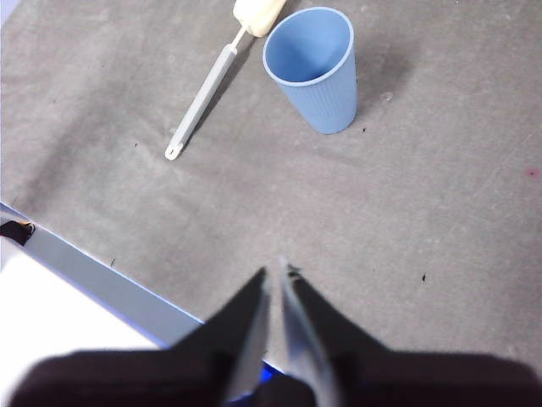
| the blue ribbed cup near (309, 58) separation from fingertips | 30.8 centimetres |
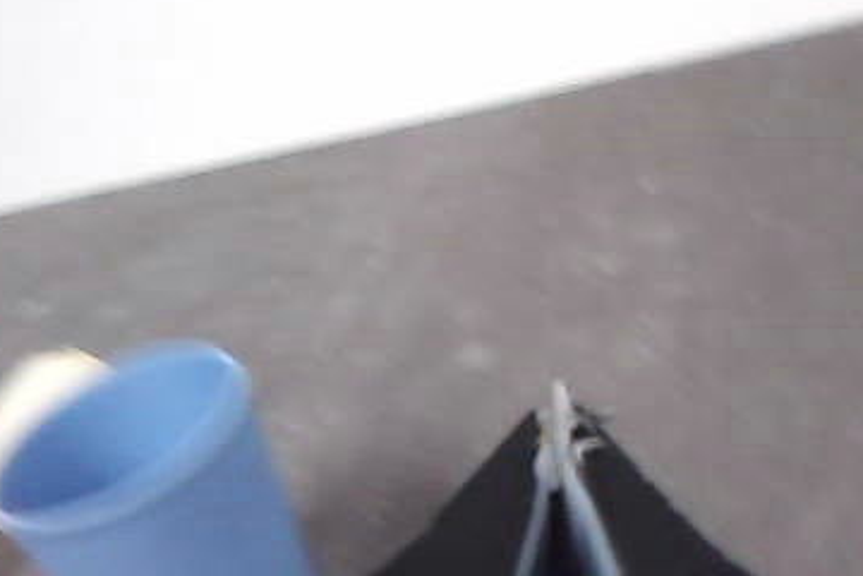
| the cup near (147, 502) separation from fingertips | 21.0 centimetres |
